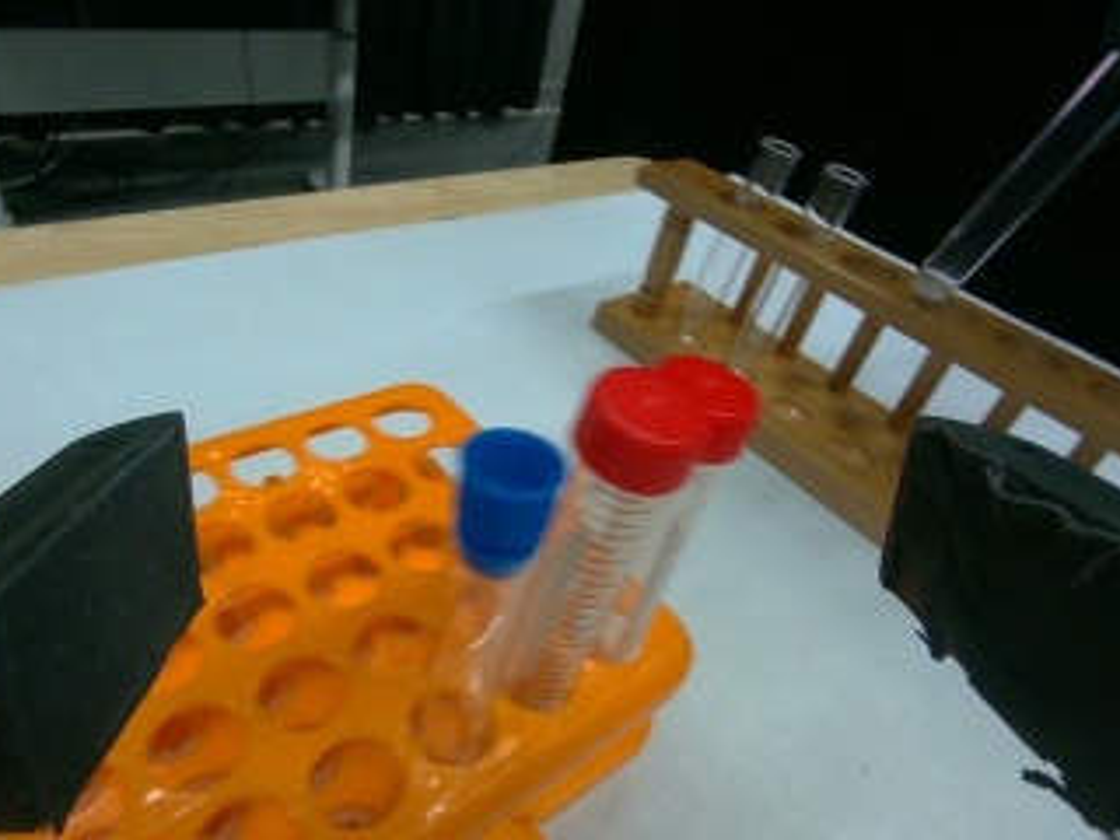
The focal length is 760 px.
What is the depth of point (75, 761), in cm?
6.7
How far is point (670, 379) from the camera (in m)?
0.129
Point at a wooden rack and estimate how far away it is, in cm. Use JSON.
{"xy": [831, 435], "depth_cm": 31.8}
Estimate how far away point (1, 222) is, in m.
1.487
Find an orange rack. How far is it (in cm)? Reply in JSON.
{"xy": [264, 750], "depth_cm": 14.7}
